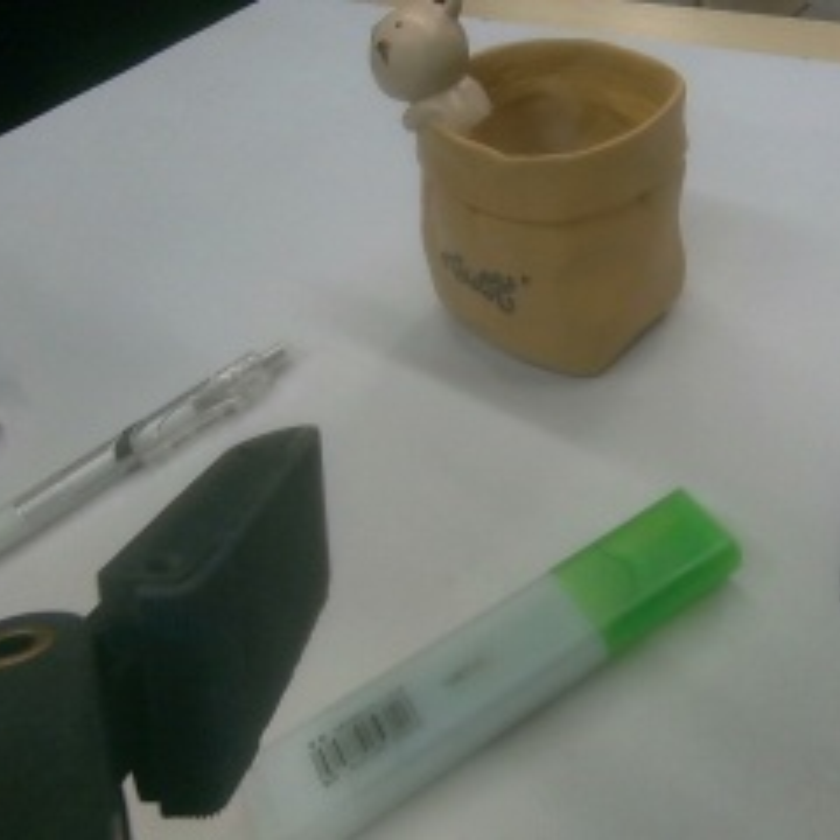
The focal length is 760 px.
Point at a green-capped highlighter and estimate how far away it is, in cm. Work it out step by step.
Position in the image: (512, 659)
Edges: (456, 629), (516, 720)
Apparent size = √((516 - 456)² + (720 - 629)²) = 109 px
Physical size ≈ 2.3 cm
Depth = focal length · physical size / apparent size = 760 · 2.3 / 109 = 16.0 cm
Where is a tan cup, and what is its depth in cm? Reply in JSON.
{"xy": [558, 201], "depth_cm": 19.3}
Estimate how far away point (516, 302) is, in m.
0.223
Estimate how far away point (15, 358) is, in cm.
29.1
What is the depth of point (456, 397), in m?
0.243
